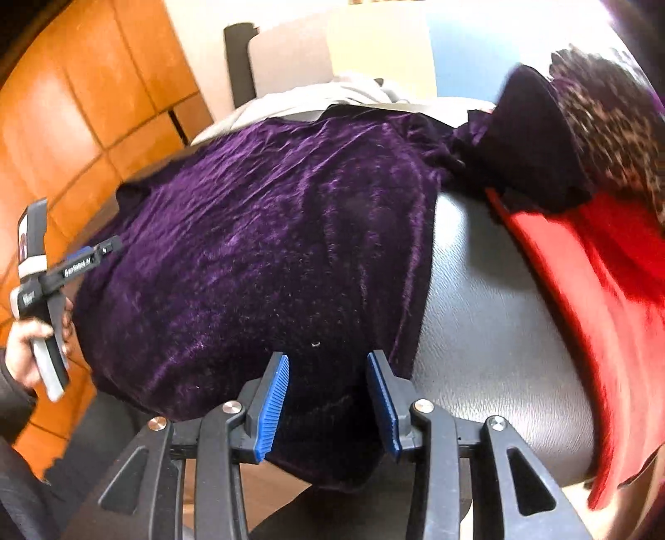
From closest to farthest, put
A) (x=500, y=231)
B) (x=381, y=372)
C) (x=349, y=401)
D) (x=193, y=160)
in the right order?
(x=381, y=372)
(x=349, y=401)
(x=500, y=231)
(x=193, y=160)

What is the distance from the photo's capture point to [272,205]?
23.3 centimetres

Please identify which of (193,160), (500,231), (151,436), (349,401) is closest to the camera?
(151,436)

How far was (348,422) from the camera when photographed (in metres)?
0.117

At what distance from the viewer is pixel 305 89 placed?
69.9 cm

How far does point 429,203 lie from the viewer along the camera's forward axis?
7.81 inches

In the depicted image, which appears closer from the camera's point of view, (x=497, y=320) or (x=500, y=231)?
(x=497, y=320)

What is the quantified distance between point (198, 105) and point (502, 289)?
1.660 meters

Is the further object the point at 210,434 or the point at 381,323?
the point at 381,323

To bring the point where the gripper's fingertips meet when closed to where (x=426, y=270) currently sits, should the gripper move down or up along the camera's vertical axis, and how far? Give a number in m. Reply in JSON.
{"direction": "up", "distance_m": 0.048}

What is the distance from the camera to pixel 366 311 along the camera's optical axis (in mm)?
149

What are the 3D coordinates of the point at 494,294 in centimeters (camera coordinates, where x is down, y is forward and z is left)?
(0.5, 13.9, -10.8)

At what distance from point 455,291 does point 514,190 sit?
13.7cm

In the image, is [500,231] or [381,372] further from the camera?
[500,231]

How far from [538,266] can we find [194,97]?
5.502 ft

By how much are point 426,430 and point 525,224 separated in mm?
185

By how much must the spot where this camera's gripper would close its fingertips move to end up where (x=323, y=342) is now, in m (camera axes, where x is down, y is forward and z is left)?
(-0.005, 0.014, 0.003)

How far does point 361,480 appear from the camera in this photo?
0.097 meters

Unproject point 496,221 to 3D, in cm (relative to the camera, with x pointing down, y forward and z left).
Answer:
(-5.5, 17.5, -14.2)

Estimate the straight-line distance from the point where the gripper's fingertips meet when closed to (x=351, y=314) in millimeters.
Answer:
32

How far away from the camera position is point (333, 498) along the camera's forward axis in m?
0.094

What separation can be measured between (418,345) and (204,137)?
916 mm

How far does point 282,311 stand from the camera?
161 mm

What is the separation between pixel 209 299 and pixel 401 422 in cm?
15.9

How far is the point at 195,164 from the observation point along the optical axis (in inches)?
15.99

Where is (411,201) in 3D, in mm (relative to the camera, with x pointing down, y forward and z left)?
(-72, 200, -72)

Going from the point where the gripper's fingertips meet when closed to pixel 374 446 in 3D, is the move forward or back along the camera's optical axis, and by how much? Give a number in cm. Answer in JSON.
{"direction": "back", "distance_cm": 2.2}
